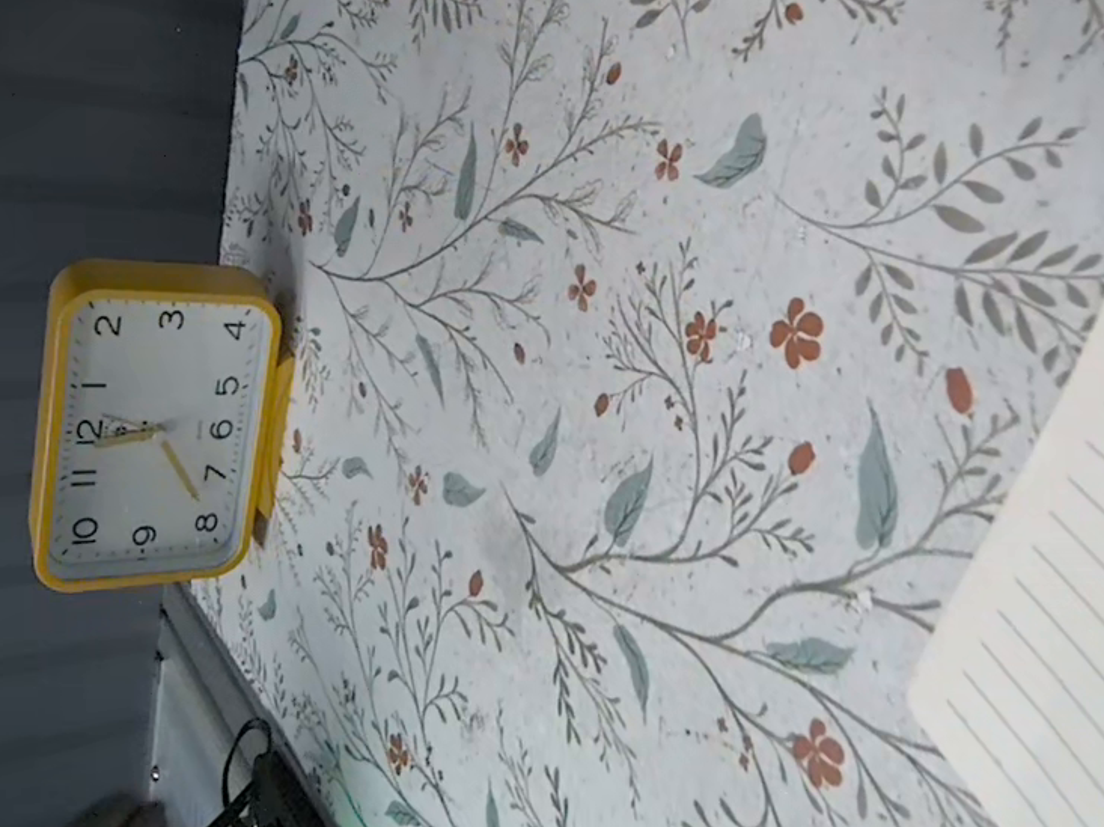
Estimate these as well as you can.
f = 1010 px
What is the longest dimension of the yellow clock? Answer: Best guess, 15.4 cm.
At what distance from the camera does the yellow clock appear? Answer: I'd estimate 48.8 cm.
